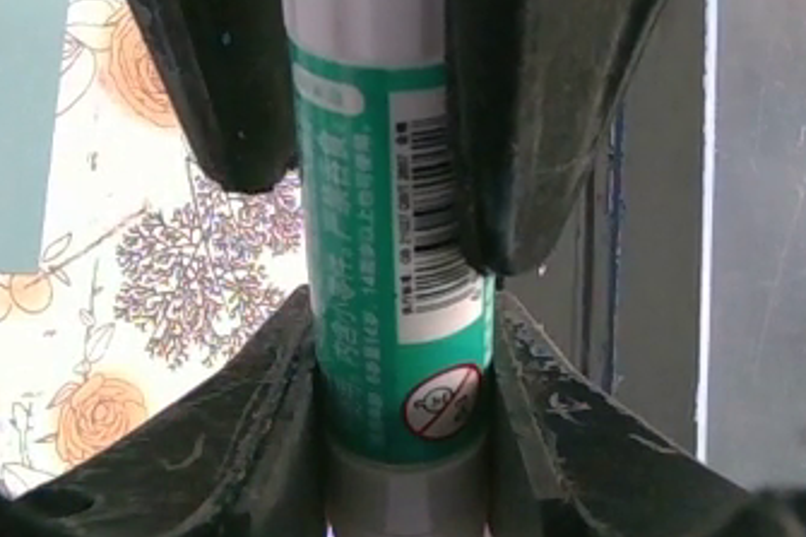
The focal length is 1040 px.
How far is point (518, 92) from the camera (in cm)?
8.0
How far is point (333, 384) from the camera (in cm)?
10.9
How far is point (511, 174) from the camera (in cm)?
8.6
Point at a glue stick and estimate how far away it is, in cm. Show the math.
Pixel: (400, 297)
Opposite edges: (307, 230), (456, 217)
Apparent size = sqrt((456 - 307)**2 + (230 - 217)**2) = 150 px
True size ~ 1.4 cm
Depth = focal length * true size / apparent size = 1040 * 1.4 / 150 = 9.7 cm
